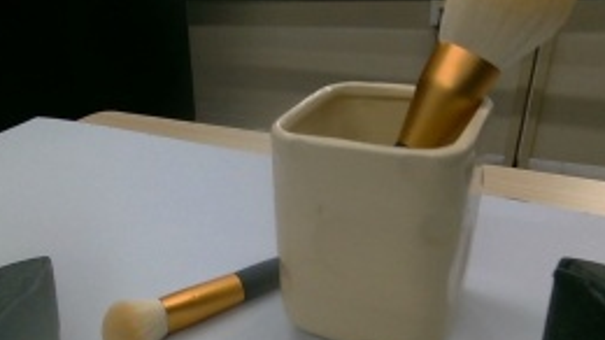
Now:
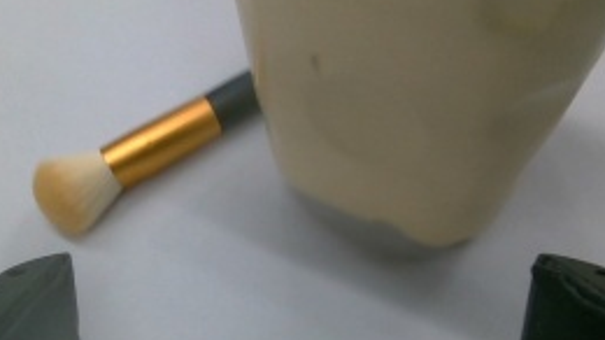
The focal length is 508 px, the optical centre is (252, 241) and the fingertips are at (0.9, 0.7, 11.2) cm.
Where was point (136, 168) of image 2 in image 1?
[183, 314]
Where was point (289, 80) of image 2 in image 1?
[304, 226]
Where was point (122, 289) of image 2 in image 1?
out of view
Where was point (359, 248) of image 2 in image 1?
out of view
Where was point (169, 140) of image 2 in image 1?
[209, 298]
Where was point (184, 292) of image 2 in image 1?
out of view
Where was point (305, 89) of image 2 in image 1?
[314, 229]
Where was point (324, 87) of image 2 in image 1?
[325, 225]
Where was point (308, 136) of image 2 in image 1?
[314, 269]
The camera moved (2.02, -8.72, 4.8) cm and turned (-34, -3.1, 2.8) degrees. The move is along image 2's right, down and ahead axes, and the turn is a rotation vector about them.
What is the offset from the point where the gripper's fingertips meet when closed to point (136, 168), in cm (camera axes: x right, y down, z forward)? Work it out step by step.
In image 1: (183, 314)
Lens distortion: small
Corrected for the turn = (183, 314) rotated by (34, 3.1, -2.8) degrees = (202, -1)
Parallax in y = -1 - 168 = -169 px
Pixels from centre = -1 - 241 = -242 px
Depth = (focal length * move down - pixels from centre * move ahead) / parallax = (508 * (-8.72) - (-242) * 4.8) / (-169) = (-4429.76 - (-1161.6)) / (-169) = -3268.16 / (-169) = 19.3 cm
Right of the camera = (x - centre x) * depth / focal length = (136 - 252) * 19.3 / 508 = -4.4 cm
Down from the camera = (y - centre y) * depth / focal length = (168 - 241) * 19.3 / 508 = -2.8 cm
Offset = (right, down, depth) - fingertips = (-4.4, -2.8, 19.3) - (0.9, 0.7, 11.2) = (-5.3, -3.5, 8.1) cm
Between the fingers? no
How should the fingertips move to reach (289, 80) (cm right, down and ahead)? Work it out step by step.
In image 1: (304, 226)
Lens distortion: small
Corrected for the turn = (304, 226) rotated by (34, 3.1, -2.8) degrees = (339, -130)
Parallax in y = -130 - 80 = -210 px
Pixels from centre = -130 - 241 = -371 px
Depth = (focal length * move down - pixels from centre * move ahead) / parallax = (508 * (-8.72) - (-371) * 4.8) / (-210) = (-4429.76 - (-1780.8)) / (-210) = -2648.96 / (-210) = 12.6 cm
Right of the camera = (x - centre x) * depth / focal length = (289 - 252) * 12.6 / 508 = 0.9 cm
Down from the camera = (y - centre y) * depth / focal length = (80 - 241) * 12.6 / 508 = -4.0 cm
Offset = (right, down, depth) - fingertips = (0.9, -4.0, 12.6) - (0.9, 0.7, 11.2) = (0.0, -4.7, 1.4) cm
Between the fingers? no
